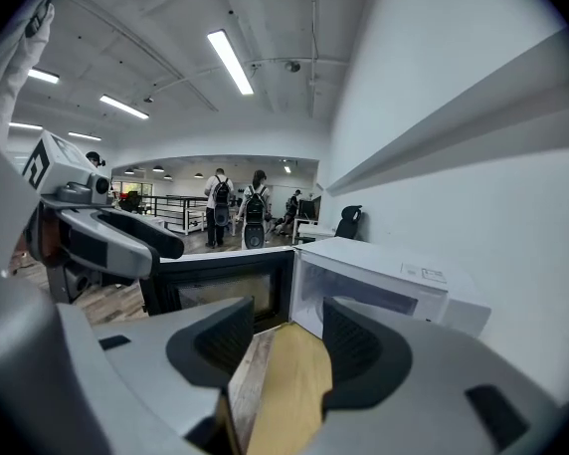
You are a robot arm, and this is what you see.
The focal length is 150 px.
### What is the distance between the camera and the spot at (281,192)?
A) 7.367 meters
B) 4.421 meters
B) 4.421 meters

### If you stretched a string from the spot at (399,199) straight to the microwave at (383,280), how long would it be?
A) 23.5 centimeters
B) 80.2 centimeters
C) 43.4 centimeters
B) 80.2 centimeters

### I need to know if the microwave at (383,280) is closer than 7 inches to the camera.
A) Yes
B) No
B) No

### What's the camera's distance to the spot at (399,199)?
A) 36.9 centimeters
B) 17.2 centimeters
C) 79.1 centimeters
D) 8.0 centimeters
C) 79.1 centimeters

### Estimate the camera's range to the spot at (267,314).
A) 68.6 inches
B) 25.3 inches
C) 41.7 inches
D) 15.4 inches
D) 15.4 inches

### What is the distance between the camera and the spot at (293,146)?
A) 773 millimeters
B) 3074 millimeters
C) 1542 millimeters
B) 3074 millimeters

